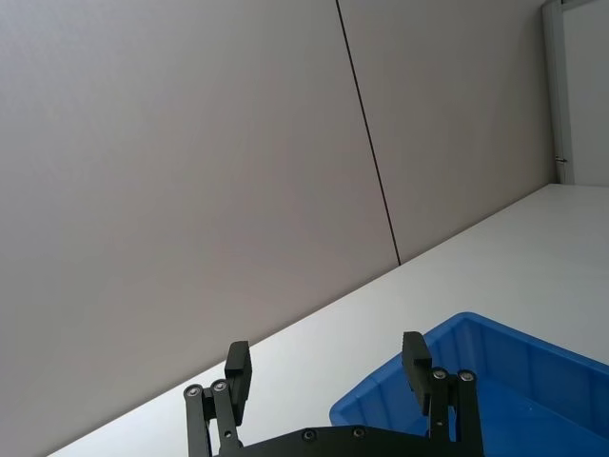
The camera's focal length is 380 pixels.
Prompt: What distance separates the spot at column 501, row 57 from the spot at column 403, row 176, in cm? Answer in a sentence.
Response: The 3D distance between the spot at column 501, row 57 and the spot at column 403, row 176 comes to 30 cm.

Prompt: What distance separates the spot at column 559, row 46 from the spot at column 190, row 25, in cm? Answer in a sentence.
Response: The 3D distance between the spot at column 559, row 46 and the spot at column 190, row 25 comes to 64 cm.

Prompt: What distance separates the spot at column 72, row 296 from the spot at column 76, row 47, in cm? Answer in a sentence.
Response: The 3D distance between the spot at column 72, row 296 and the spot at column 76, row 47 comes to 28 cm.

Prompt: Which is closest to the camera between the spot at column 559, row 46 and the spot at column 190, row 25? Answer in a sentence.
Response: Of the spot at column 190, row 25 and the spot at column 559, row 46, the one nearer the lens is the spot at column 190, row 25.

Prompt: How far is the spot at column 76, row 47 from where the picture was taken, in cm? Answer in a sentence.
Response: Seen from the camera, the spot at column 76, row 47 lies at a depth of 40 cm.

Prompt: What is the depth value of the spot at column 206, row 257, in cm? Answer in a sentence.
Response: The distance between the camera and the spot at column 206, row 257 comes out to 49 cm.

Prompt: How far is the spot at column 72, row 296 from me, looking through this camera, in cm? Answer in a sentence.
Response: The z-distance from the camera to the spot at column 72, row 296 is 43 cm.

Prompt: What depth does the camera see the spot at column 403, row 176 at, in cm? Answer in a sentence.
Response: The spot at column 403, row 176 sits 63 cm from the camera.

